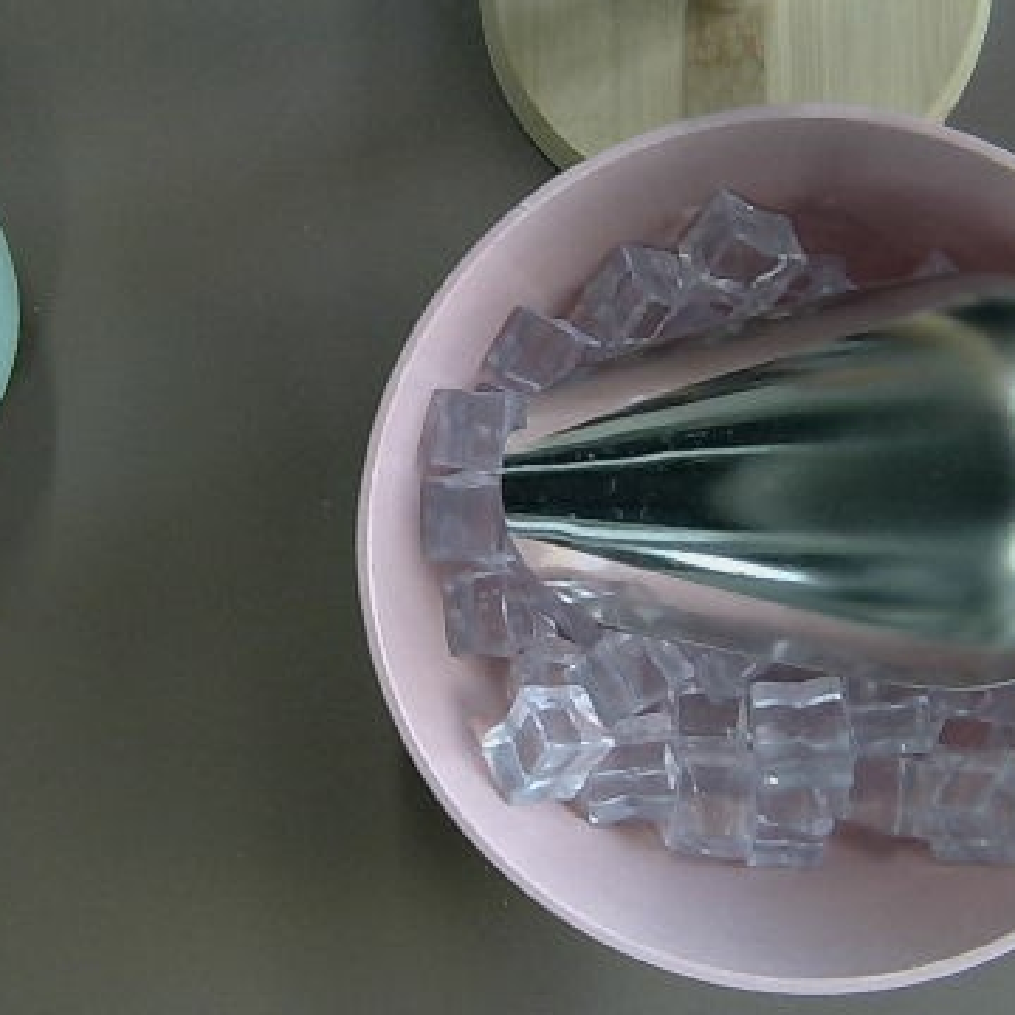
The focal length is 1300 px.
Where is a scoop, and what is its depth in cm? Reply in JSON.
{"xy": [923, 483], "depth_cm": 27.7}
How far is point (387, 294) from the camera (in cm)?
40.0
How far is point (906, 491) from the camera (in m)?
0.28
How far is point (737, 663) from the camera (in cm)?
32.5
